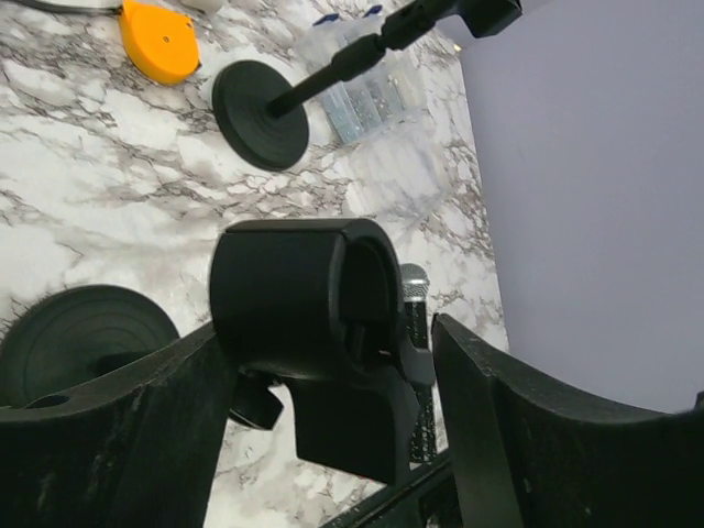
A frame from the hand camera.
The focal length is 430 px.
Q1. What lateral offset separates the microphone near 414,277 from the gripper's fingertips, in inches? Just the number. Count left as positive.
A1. -3.0

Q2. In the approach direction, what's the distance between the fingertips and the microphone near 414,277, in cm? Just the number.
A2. 24.0

